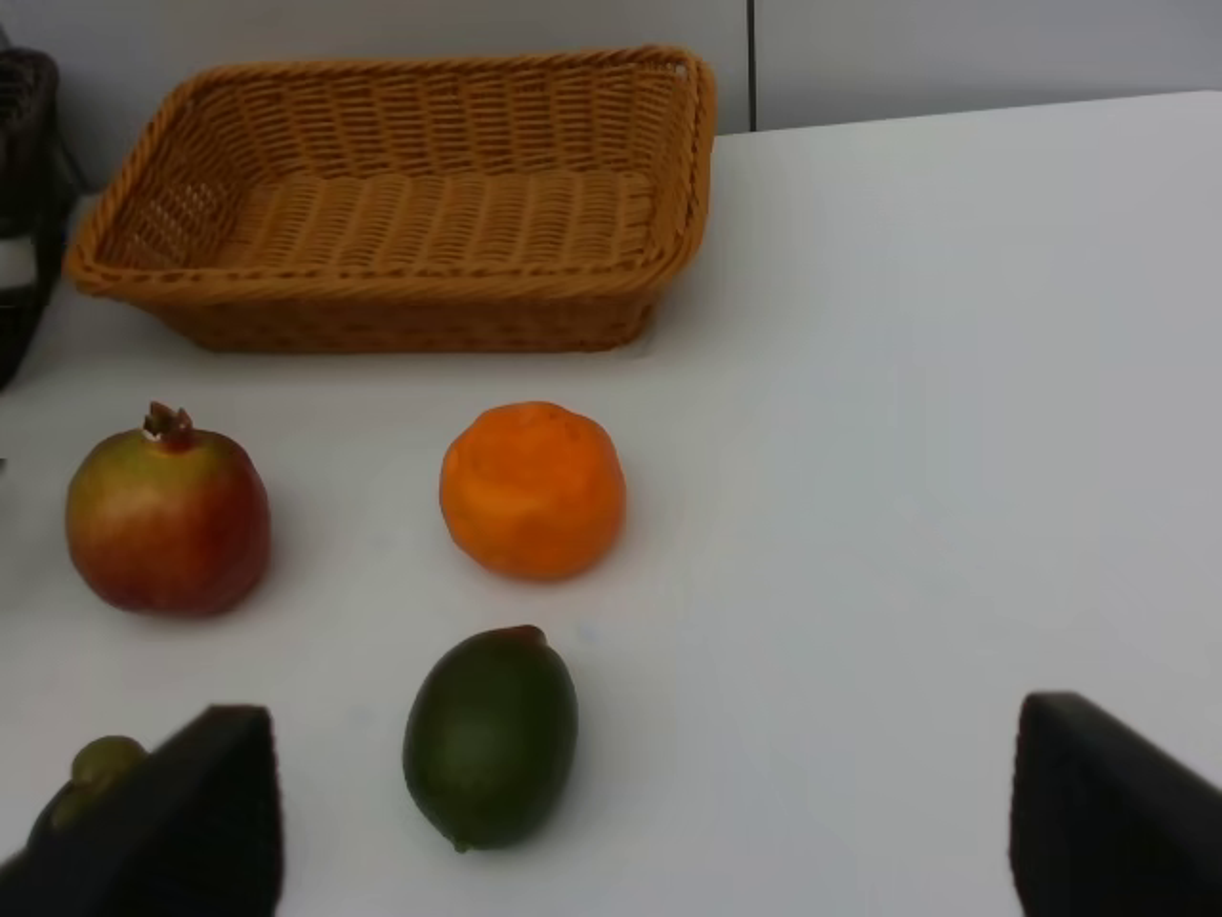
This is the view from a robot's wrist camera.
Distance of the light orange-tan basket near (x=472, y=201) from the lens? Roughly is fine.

about 26 inches

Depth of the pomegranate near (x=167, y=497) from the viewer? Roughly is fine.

about 17 inches

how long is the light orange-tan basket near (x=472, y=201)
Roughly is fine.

about 12 inches

